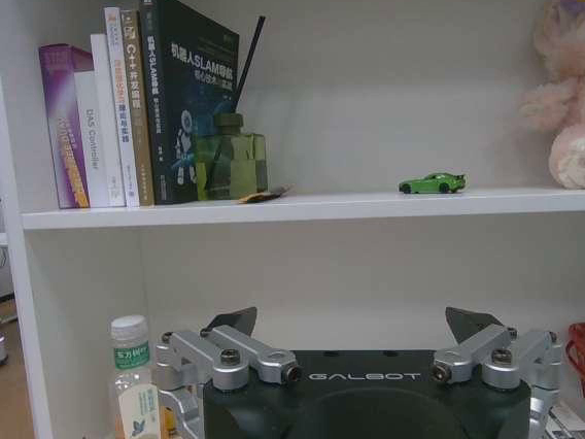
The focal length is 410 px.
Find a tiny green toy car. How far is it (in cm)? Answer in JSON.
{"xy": [443, 182], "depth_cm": 47.8}
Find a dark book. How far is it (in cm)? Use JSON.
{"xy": [188, 51], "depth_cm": 53.1}
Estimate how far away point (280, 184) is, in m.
0.672
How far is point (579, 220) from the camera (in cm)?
63.8
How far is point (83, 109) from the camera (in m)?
0.500
